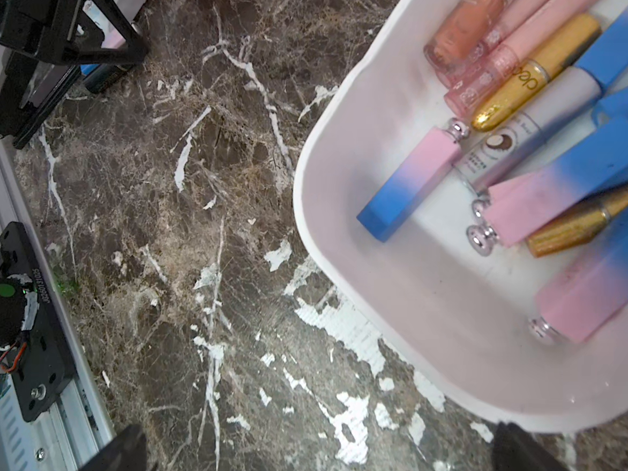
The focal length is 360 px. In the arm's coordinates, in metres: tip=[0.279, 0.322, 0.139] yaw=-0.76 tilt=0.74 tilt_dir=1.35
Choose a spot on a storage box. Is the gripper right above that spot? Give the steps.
Storage box: at (449, 303)
Where the gripper would land: (416, 332)
Offset right in the image ≈ 0.020 m
Offset up in the image ≈ 0.016 m
Image right, in the arm's axes = (cos(yaw), sin(yaw)) = (cos(-0.76), sin(-0.76)) = (0.725, -0.689)
Image up, in the arm's axes = (-sin(yaw), cos(yaw)) = (0.689, 0.725)
Move = offset right · image right + offset up · image up = 0.020 · (0.725, -0.689) + 0.016 · (0.689, 0.725) = (0.026, -0.002) m
Goal = tip + move = (0.279, 0.322) + (0.026, -0.002) = (0.305, 0.320) m
Length of the move = √(0.026² + (-0.002)²) = 0.026 m
Lined up (within 0.02 m)? 0.026 ≥ 0.02, so no
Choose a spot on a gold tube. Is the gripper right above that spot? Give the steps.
Gold tube: at (585, 220)
Where the gripper would land: (416, 332)
Offset right in the image ≈ 0.086 m
Offset up in the image ≈ 0.057 m
Image right, in the arm's axes = (cos(yaw), sin(yaw)) = (cos(-0.76), sin(-0.76)) = (0.725, -0.689)
Image up, in the arm's axes = (-sin(yaw), cos(yaw)) = (0.689, 0.725)
Move = offset right · image right + offset up · image up = 0.086 · (0.725, -0.689) + 0.057 · (0.689, 0.725) = (0.102, -0.018) m
Goal = tip + move = (0.279, 0.322) + (0.102, -0.018) = (0.381, 0.304) m
Length of the move = √(0.102² + (-0.018)²) = 0.104 m
Lined up (within 0.02 m)? 0.104 ≥ 0.02, so no
